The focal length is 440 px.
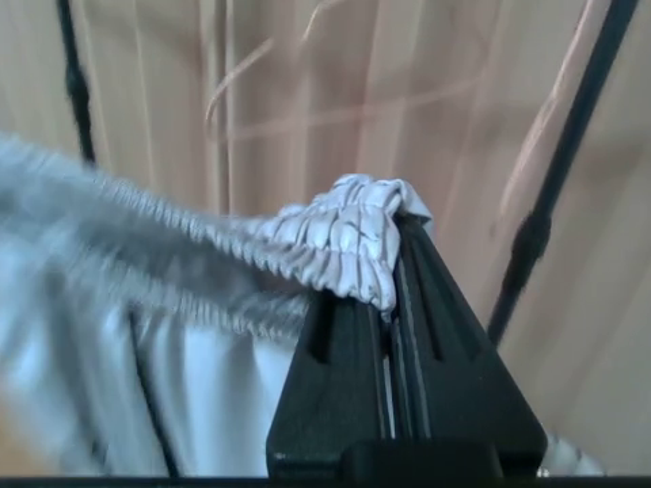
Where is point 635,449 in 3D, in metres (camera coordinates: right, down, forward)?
(0.703, 0.466, 0.963)

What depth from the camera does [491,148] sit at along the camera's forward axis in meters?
0.743

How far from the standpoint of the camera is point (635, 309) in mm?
805

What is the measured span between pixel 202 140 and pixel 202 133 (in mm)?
15

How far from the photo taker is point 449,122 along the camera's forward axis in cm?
74.3

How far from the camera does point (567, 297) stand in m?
0.839

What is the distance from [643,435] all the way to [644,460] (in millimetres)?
76

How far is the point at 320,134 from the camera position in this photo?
823mm

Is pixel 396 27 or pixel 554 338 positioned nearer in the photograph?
pixel 396 27

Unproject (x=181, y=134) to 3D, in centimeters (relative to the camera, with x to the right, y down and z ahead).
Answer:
(-30.0, -22.9, 94.4)

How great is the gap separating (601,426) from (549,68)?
79.1 centimetres

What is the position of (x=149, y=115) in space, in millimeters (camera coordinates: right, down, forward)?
(-363, -266, 937)

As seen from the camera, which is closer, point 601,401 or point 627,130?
point 627,130

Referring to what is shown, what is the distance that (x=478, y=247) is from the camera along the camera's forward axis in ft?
2.785

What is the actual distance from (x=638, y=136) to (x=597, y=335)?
1.345ft

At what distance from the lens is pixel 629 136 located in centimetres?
66.2

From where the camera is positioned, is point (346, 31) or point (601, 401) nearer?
point (346, 31)

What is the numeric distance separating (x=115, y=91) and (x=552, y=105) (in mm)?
856

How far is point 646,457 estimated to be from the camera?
37.91 inches

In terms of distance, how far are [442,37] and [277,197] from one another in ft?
1.462

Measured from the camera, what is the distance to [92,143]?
106.2 cm
